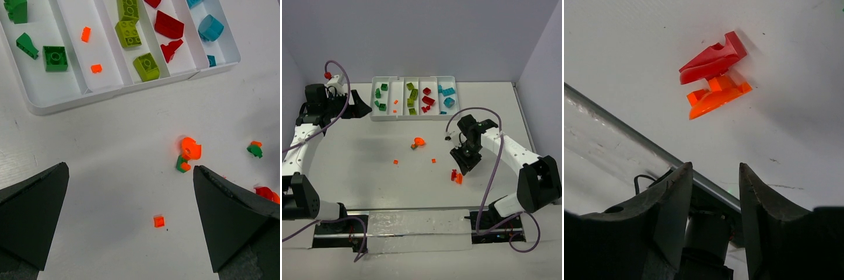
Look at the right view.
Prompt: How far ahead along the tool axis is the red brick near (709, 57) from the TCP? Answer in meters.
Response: 0.063 m

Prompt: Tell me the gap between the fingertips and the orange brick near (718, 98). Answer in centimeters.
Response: 4.9 cm

